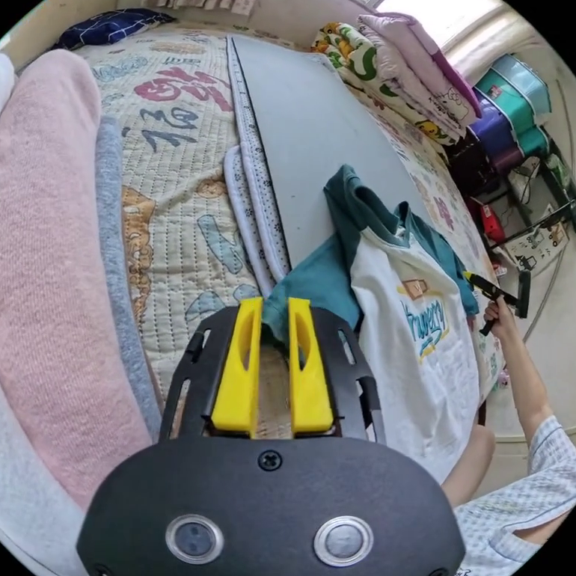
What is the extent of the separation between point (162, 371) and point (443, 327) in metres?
0.533

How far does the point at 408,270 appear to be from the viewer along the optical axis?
376mm

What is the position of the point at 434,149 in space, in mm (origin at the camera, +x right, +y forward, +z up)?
(1137, 1180, 1061)

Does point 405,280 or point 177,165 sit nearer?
point 177,165

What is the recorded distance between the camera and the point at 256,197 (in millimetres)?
269

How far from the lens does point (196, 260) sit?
8.81 inches

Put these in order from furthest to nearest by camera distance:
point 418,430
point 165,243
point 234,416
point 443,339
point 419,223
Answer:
point 419,223
point 443,339
point 418,430
point 165,243
point 234,416

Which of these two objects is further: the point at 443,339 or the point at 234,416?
the point at 443,339

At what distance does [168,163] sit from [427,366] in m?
0.546

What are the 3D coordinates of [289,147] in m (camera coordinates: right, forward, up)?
(0.007, 0.337, 0.256)

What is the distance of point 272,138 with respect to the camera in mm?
327

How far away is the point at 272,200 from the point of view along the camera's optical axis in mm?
281

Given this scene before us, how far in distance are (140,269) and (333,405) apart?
0.222 metres

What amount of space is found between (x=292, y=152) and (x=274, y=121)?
0.100 meters

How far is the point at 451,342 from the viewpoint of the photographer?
409mm

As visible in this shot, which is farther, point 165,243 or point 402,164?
point 402,164

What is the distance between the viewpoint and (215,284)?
22.8 centimetres

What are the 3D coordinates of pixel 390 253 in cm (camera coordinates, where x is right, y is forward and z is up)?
(18.3, 35.1, 6.3)

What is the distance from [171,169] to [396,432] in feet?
1.665

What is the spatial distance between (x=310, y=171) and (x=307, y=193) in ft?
0.196

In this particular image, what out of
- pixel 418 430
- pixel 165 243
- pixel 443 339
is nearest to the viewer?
pixel 165 243

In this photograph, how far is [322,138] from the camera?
40.4 cm

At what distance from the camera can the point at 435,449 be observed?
29.9 cm
